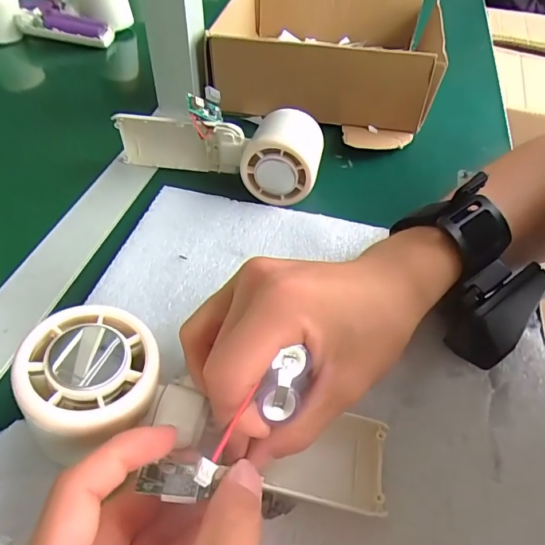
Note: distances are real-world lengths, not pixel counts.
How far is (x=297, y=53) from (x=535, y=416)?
1.080 feet

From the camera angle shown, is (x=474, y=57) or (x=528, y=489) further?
(x=474, y=57)

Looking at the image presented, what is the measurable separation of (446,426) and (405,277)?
8.0cm

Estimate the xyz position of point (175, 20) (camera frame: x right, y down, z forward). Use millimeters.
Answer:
(-82, -214, 378)

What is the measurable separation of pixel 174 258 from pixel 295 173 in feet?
0.349

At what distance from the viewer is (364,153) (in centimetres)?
38.9

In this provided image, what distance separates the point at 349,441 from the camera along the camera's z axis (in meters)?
0.210

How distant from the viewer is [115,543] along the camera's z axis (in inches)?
6.45

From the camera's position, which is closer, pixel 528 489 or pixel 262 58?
pixel 528 489

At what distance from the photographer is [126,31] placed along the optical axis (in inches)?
23.02

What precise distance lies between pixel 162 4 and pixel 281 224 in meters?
0.220

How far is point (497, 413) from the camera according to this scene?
0.230m

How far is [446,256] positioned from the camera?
8.91 inches

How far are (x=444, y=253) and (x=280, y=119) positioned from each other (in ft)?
0.600

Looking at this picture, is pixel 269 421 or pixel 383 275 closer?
pixel 269 421

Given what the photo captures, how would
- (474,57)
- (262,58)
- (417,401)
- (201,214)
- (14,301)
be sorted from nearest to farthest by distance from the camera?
(417,401)
(14,301)
(201,214)
(262,58)
(474,57)

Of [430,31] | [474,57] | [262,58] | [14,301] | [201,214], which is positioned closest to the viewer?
[14,301]

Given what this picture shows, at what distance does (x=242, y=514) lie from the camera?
148 mm

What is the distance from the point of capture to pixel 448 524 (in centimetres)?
19.6

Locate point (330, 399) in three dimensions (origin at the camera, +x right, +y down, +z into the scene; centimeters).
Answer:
(2.4, 5.3, 18.6)

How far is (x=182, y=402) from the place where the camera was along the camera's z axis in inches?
7.90

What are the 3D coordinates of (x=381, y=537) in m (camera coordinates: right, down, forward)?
(0.047, 0.114, 0.193)
